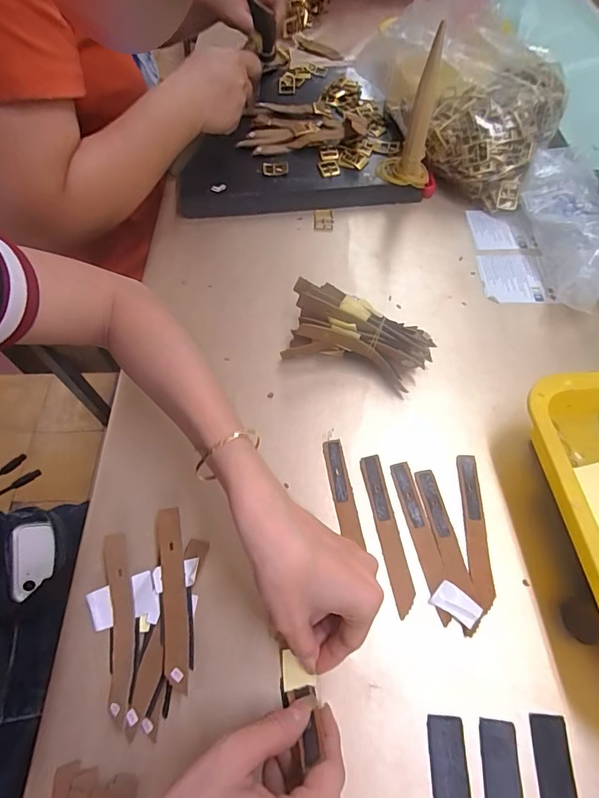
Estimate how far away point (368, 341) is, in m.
0.38
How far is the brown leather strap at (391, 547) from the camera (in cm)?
33.4
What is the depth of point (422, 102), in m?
0.44
